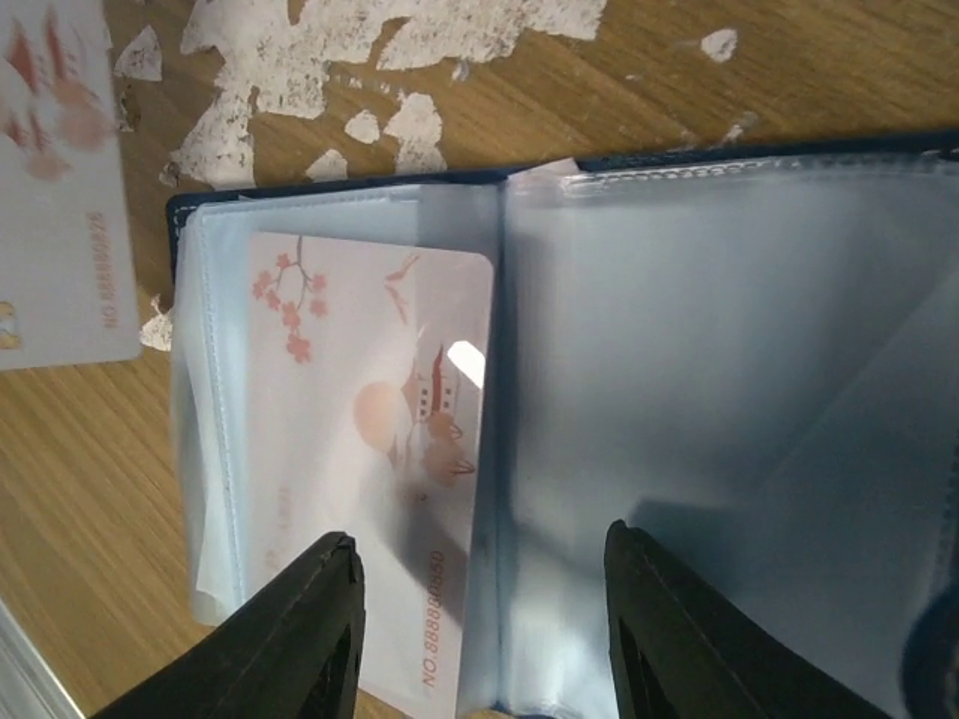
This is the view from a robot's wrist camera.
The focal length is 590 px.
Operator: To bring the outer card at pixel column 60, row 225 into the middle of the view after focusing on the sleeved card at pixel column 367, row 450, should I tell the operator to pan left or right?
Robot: Left
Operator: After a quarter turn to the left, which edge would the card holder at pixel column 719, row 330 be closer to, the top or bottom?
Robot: Top
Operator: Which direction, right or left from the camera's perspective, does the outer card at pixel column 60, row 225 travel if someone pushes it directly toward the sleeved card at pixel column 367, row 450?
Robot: Right
